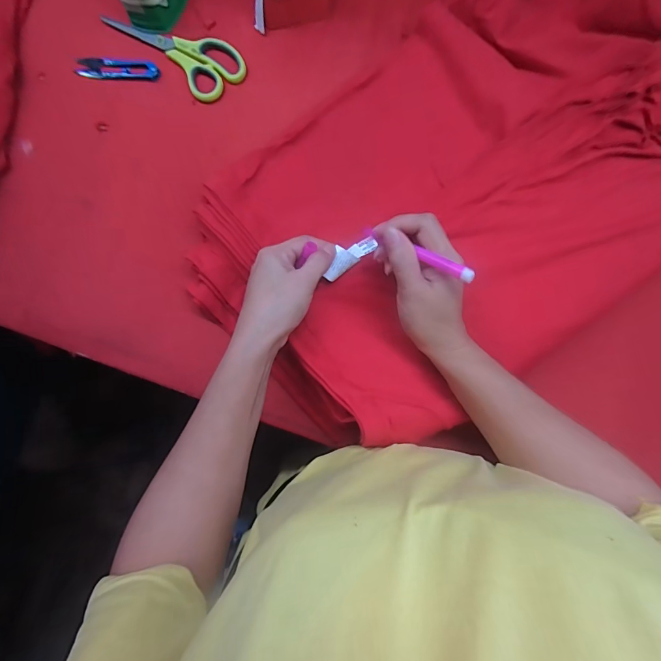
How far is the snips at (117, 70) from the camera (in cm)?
44.1
